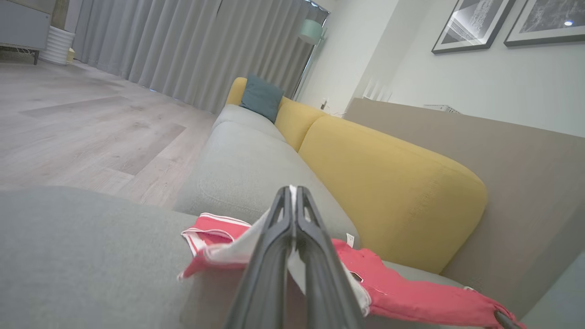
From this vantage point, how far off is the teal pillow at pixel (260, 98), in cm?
approximately 262.7 cm
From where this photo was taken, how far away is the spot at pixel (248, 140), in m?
approximately 1.128 m
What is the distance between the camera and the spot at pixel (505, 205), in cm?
approximately 69.4 cm
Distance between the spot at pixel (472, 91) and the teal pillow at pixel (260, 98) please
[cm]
approximately 202.2 cm
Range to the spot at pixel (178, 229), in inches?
approximately 13.9 in
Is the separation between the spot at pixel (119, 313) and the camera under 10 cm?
no
